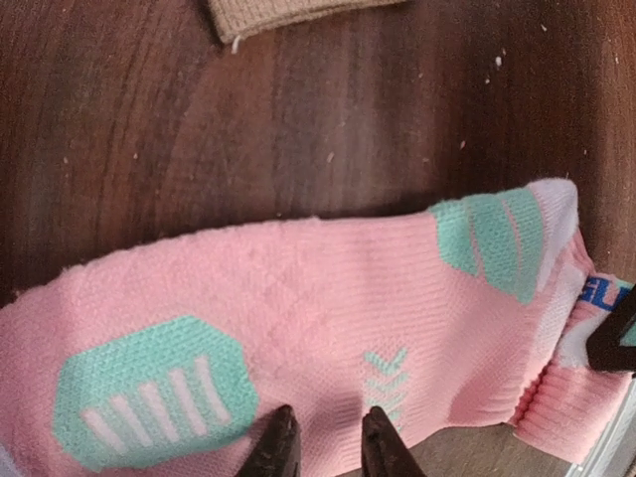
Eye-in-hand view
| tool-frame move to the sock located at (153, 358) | left: 3.8 cm, up: 4.0 cm, back: 1.7 cm |
